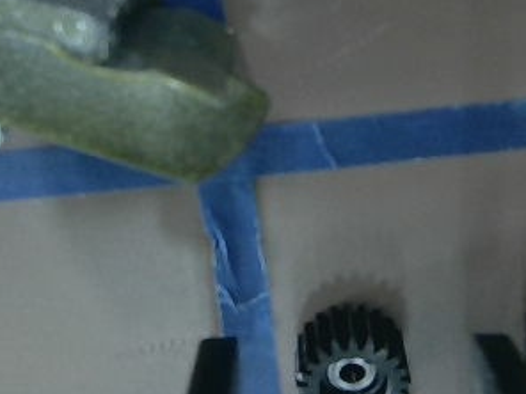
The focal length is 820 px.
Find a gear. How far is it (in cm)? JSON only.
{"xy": [352, 373], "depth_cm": 16.0}
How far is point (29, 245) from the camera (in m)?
0.156
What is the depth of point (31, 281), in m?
0.159
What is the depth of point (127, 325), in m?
0.163
